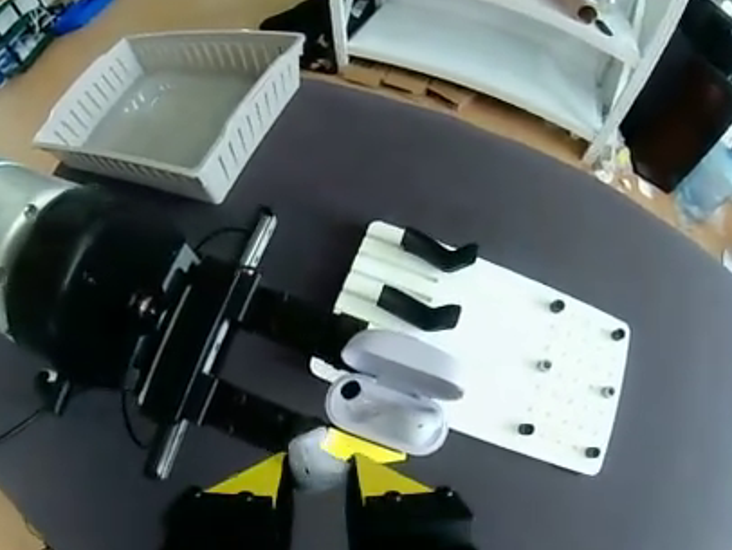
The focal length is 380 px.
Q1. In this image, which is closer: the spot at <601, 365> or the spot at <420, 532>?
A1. the spot at <420, 532>

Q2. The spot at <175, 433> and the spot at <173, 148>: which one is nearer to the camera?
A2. the spot at <175, 433>

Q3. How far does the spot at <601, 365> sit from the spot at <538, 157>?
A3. 25.3 cm

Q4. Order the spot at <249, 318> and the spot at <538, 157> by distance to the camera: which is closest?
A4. the spot at <249, 318>

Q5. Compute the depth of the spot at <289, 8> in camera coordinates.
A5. 186.8 cm

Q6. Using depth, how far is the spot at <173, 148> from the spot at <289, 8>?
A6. 206.4 cm

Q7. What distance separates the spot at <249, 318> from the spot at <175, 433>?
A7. 6.2 cm

